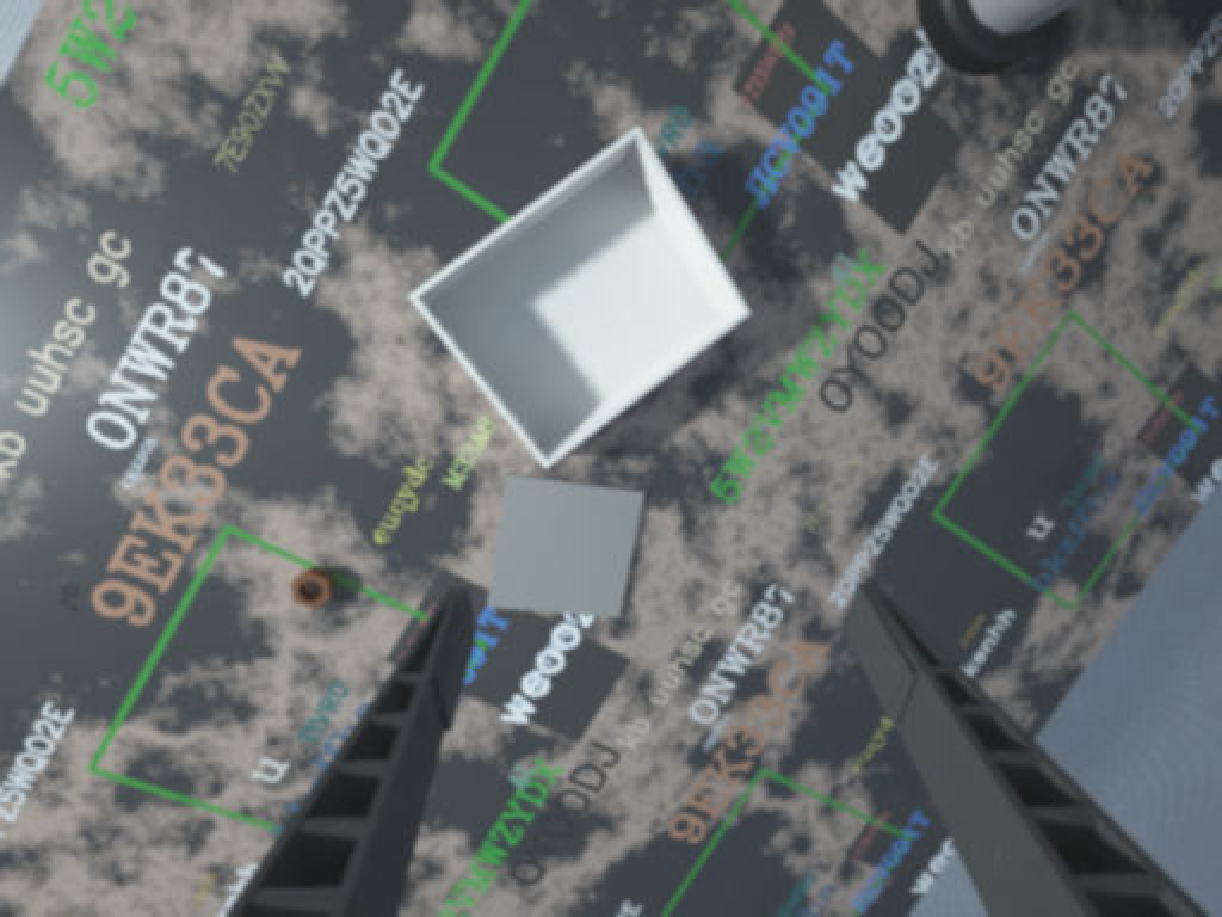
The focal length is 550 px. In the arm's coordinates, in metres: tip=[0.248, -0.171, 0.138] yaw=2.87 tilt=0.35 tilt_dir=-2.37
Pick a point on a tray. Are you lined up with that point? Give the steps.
Tray: at (583, 299)
Spot straight below the gripper: (569, 455)
Error right in the image: about 0.010 m
Error up in the image: about 0.090 m
Image right, in the arm's axes = (cos(yaw), sin(yaw)) = (cos(2.87), sin(2.87)) = (-0.963, 0.268)
Image up, in the arm's axes = (-sin(yaw), cos(yaw)) = (-0.268, -0.963)
Move = error right * image right + error up * image up = 0.010 * (-0.963, 0.268) + 0.090 * (-0.268, -0.963) = (-0.034, -0.084) m
New position = tip + move = (0.248, -0.171) + (-0.034, -0.084) = (0.214, -0.255) m
Distance to move = sqrt((-0.034)^2 + (-0.084)^2) = 0.091 m
Lined up (within 0.02 m)? 0.091 >= 0.02, so no
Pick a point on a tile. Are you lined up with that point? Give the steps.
Tile: at (564, 545)
Spot straight below the gripper: (569, 455)
Error right in the image: about -0.006 m
Error up in the image: about -0.054 m
Image right, in the arm's axes = (cos(yaw), sin(yaw)) = (cos(2.87), sin(2.87)) = (-0.963, 0.268)
Image up, in the arm's axes = (-sin(yaw), cos(yaw)) = (-0.268, -0.963)
Move = error right * image right + error up * image up = -0.006 * (-0.963, 0.268) + (-0.054) * (-0.268, -0.963) = (0.020, 0.050) m
New position = tip + move = (0.248, -0.171) + (0.020, 0.050) = (0.268, -0.121) m
Distance to move = sqrt(0.020^2 + 0.050^2) = 0.054 m
Lined up (within 0.02 m)? 0.054 >= 0.02, so no
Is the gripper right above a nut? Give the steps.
Nut: at (306, 595)
Spot straight below the gripper: (569, 455)
Error right in the image: about -0.152 m
Error up in the image: about -0.072 m
Image right, in the arm's axes = (cos(yaw), sin(yaw)) = (cos(2.87), sin(2.87)) = (-0.963, 0.268)
Image up, in the arm's axes = (-sin(yaw), cos(yaw)) = (-0.268, -0.963)
Move = error right * image right + error up * image up = -0.152 * (-0.963, 0.268) + (-0.072) * (-0.268, -0.963) = (0.166, 0.029) m
New position = tip + move = (0.248, -0.171) + (0.166, 0.029) = (0.414, -0.142) m
Distance to move = sqrt(0.166^2 + 0.029^2) = 0.169 m
Lined up (within 0.02 m)? 0.169 >= 0.02, so no
